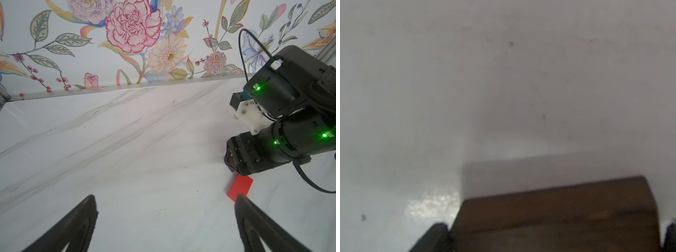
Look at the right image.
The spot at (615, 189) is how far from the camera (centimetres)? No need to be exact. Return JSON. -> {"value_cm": 10}
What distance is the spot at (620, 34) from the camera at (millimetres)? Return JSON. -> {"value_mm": 84}
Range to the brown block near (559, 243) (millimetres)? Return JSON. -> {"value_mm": 95}
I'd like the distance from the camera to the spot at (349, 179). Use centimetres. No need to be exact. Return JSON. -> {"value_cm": 12}
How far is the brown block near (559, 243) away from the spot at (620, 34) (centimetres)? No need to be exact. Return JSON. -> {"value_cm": 6}
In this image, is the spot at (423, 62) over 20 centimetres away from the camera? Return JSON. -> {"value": false}
